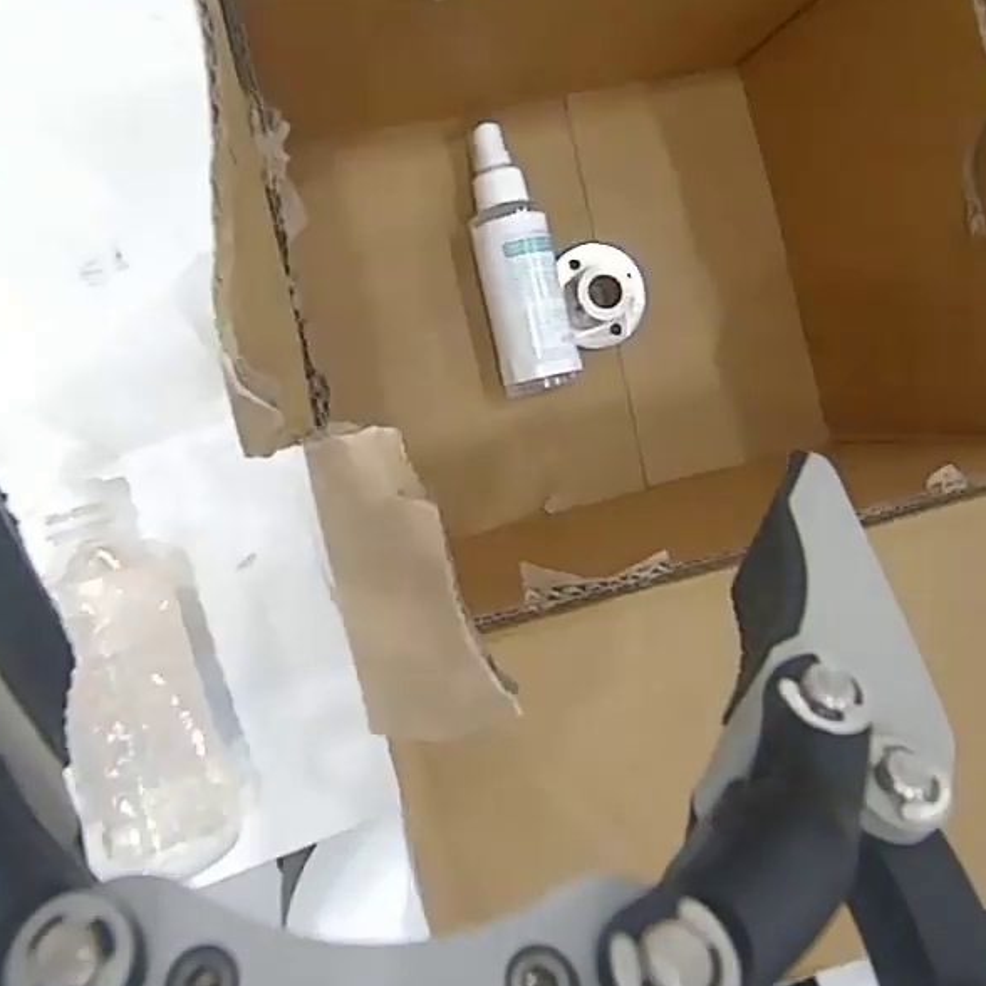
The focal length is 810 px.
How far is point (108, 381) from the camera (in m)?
0.403
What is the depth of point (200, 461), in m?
0.407
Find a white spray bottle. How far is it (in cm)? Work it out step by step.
Position in the image: (522, 265)
Edges: (485, 120), (546, 390)
Span in pixels = sqrt((546 - 485)**2 + (390 - 120)**2) = 277 px
Physical span ~ 14.1 cm
Depth = focal length * physical span / span in pixels = 810 * 14.1 / 277 = 41.2 cm
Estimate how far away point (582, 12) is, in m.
0.341
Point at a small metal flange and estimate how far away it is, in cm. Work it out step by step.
Position in the image: (601, 292)
Edges: (590, 241), (620, 344)
Span in pixels = sqrt((620 - 590)**2 + (344 - 241)**2) = 107 px
Physical span ~ 5.5 cm
Depth = focal length * physical span / span in pixels = 810 * 5.5 / 107 = 41.6 cm
